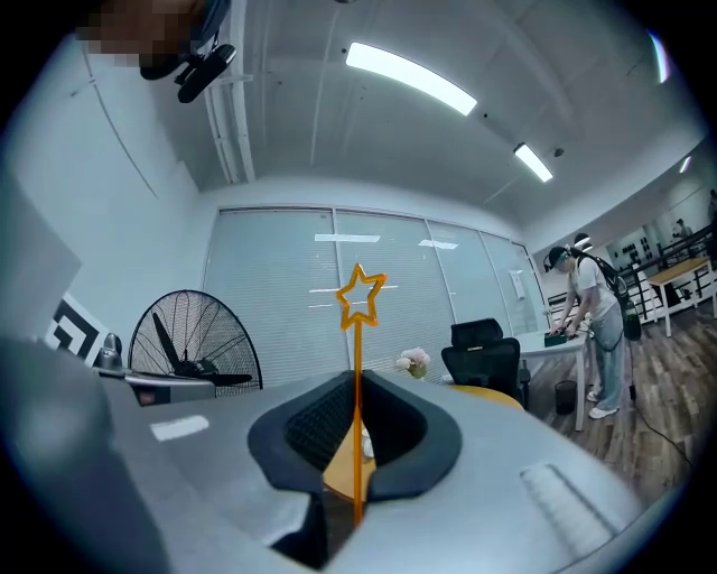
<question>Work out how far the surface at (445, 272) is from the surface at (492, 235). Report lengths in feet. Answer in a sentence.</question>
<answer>The estimated distance from the surface at (492, 235) to the surface at (445, 272) is 5.4 ft.</answer>
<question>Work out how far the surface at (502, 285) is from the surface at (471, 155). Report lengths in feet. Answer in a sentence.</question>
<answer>The estimated distance from the surface at (471, 155) to the surface at (502, 285) is 7.2 ft.</answer>
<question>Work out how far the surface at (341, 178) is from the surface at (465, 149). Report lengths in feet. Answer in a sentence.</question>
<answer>The estimated distance from the surface at (465, 149) to the surface at (341, 178) is 7.1 ft.</answer>
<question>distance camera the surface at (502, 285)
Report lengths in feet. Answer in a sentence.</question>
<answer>The range from the camera to the surface at (502, 285) is 6.7 ft.</answer>
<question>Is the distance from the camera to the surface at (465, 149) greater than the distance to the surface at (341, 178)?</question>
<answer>Yep</answer>
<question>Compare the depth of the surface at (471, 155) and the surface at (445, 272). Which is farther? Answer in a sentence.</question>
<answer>Comparing the surface at (445, 272) and the surface at (471, 155), the more distant object is the surface at (471, 155).</answer>
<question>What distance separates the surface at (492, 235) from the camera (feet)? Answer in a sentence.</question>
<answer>The surface at (492, 235) sits 7.8 ft from the camera.</answer>
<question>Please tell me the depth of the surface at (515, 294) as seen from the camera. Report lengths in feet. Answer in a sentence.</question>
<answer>Relative to the camera, the surface at (515, 294) sits at a depth of 6.9 ft.</answer>
